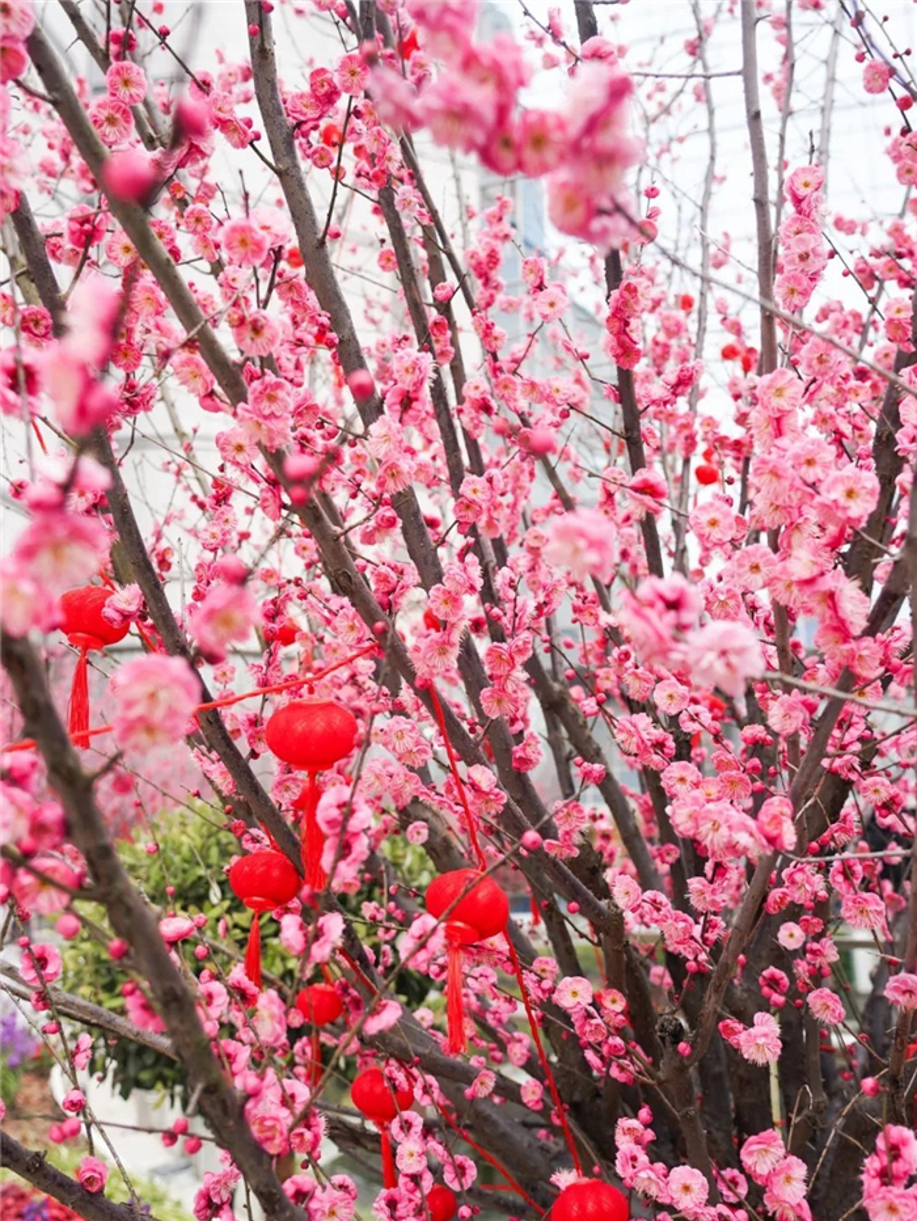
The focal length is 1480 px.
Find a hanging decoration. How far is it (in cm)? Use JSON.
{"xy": [312, 756], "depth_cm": 88.8}
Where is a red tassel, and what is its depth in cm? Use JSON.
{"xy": [455, 998], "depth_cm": 90.8}
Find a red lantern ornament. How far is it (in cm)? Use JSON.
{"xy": [464, 932], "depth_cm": 90.2}
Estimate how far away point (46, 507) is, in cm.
63.8
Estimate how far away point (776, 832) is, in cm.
85.2
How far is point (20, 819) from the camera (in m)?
0.69
